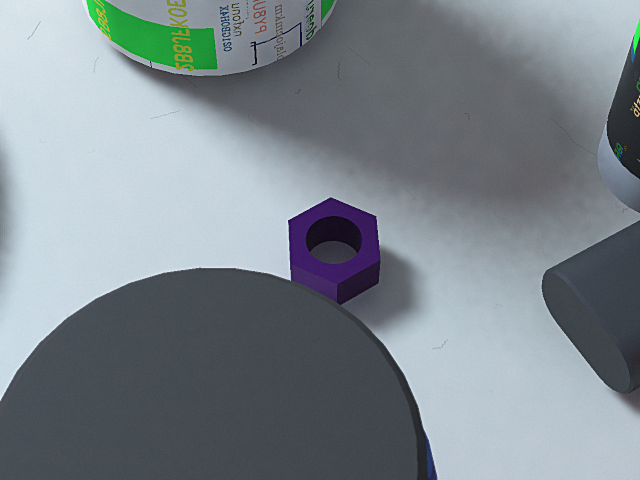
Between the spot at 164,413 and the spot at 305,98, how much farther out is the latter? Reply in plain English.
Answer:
The spot at 305,98 is farther by 17.2 cm.
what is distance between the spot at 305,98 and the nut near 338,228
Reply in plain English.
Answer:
Around 5.6 cm, point to point.
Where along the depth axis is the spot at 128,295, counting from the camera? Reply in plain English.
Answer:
About 24.3 cm from the camera.
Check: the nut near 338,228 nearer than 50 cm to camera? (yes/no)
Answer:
yes
